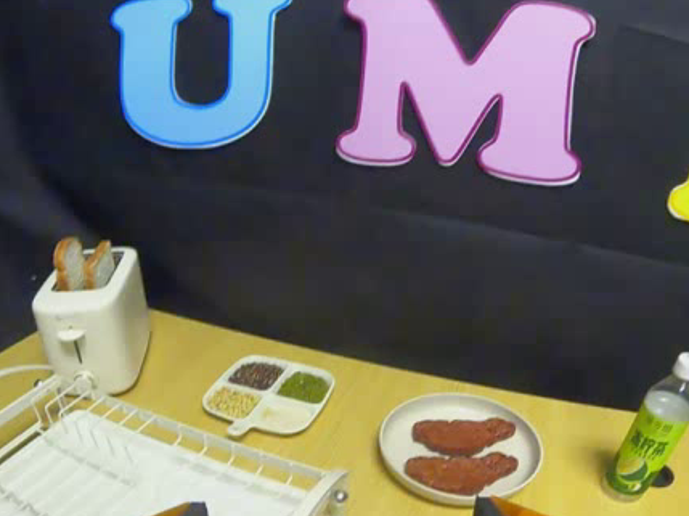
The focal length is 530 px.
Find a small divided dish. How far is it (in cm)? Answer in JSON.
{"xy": [262, 389], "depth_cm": 70.6}
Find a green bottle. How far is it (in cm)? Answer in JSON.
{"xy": [670, 397], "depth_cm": 46.2}
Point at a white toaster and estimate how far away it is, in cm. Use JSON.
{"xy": [92, 322], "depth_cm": 61.3}
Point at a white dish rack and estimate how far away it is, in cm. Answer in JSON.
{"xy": [98, 462], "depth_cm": 53.7}
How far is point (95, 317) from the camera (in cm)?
61.3
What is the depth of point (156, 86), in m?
0.770
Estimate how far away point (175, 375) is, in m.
0.750
